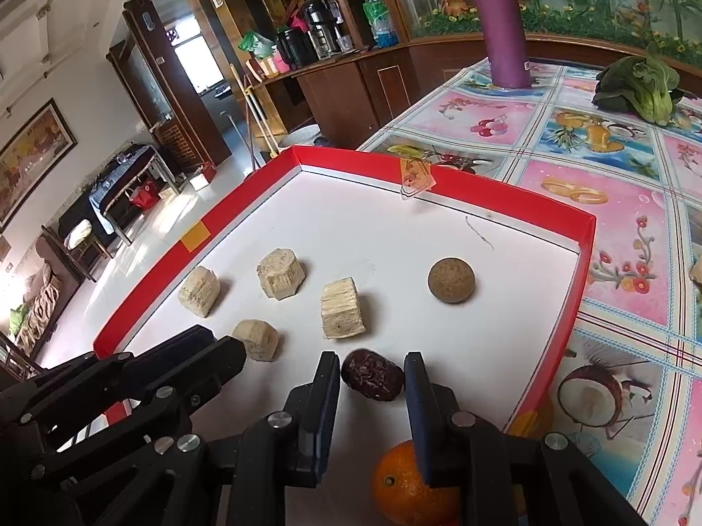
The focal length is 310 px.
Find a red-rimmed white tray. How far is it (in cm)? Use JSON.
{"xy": [328, 204], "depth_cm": 23.4}
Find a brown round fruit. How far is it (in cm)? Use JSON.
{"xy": [451, 279], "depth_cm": 14.1}
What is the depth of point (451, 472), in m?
0.064
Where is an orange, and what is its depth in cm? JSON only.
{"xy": [404, 499], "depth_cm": 7.6}
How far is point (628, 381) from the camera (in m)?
0.099
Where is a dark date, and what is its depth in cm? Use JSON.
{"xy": [367, 372], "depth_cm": 11.8}
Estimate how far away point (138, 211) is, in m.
3.012
